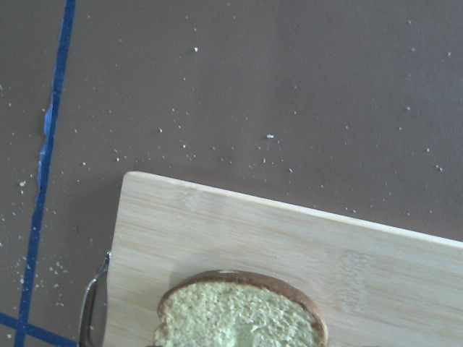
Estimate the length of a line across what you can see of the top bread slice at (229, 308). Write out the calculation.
Real span ≈ 9.6 cm
Edges: (158, 308), (317, 308)
Span in pixels = 317 − 158 = 159 px
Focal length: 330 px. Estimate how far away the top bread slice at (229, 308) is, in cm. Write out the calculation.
Depth = focal length × real span ÷ span in pixels = 330 × 9.6 ÷ 159 = 19.9 cm
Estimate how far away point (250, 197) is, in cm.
21.7
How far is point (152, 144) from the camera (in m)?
0.245
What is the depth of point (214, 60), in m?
0.232
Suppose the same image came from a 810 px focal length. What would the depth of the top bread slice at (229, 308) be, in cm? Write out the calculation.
Depth = focal length × real span ÷ span in pixels = 810 × 9.6 ÷ 159 = 48.9 cm
